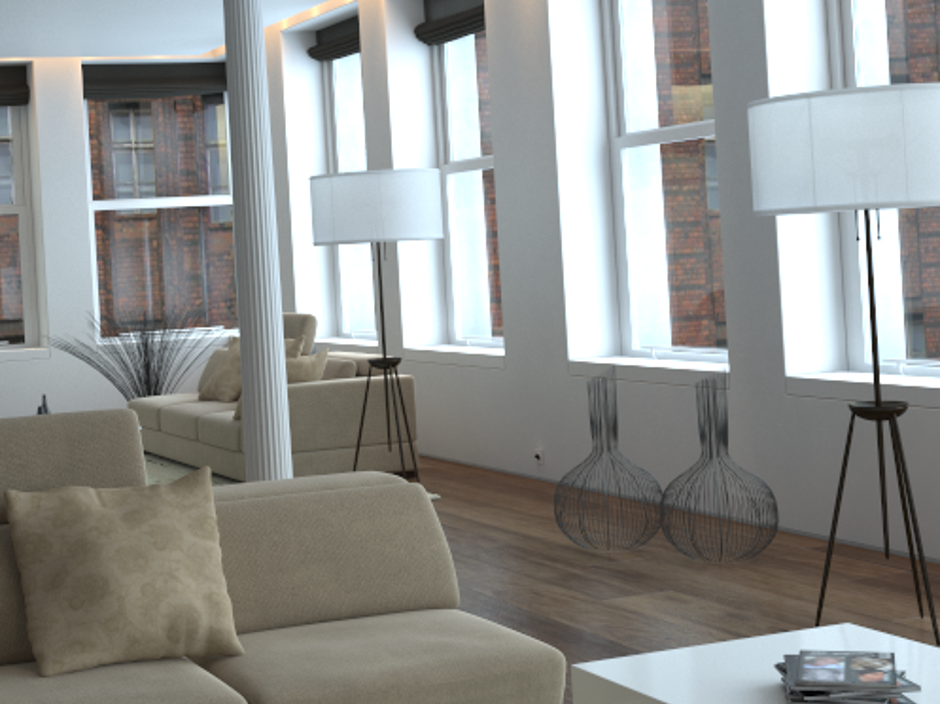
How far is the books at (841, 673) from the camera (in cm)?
400.3
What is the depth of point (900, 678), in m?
3.991
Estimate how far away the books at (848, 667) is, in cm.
399.7
